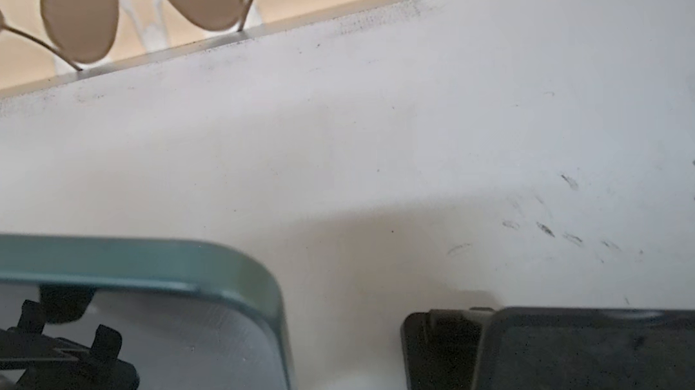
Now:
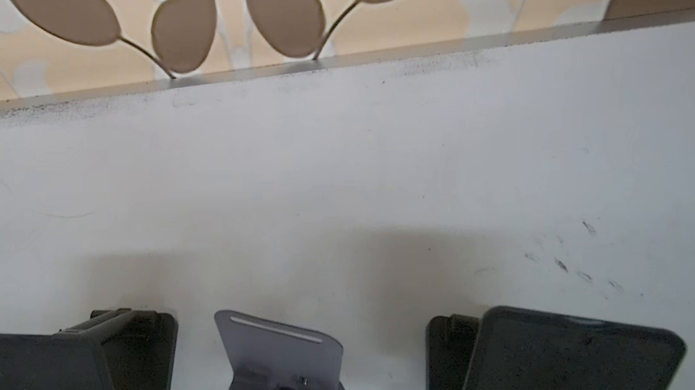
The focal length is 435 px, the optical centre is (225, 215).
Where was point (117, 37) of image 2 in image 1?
[0, 26]
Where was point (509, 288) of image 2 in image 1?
[491, 265]
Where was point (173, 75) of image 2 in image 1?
[78, 67]
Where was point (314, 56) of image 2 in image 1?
[238, 27]
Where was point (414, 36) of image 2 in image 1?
out of view
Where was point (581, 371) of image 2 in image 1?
[630, 385]
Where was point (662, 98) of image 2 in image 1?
[622, 27]
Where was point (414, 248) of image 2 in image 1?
[375, 233]
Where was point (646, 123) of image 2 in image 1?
[611, 56]
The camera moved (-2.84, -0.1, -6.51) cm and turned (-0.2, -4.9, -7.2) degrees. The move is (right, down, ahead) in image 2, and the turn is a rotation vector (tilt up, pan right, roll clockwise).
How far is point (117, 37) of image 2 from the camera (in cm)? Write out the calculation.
In image 1: (0, 26)
Lens distortion: small, but non-square pixels can throw off triangulation
Estimated depth ≈ 45.9 cm
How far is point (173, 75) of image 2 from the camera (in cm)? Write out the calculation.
In image 1: (78, 67)
Lens distortion: small, but non-square pixels can throw off triangulation
Estimated depth ≈ 49.7 cm
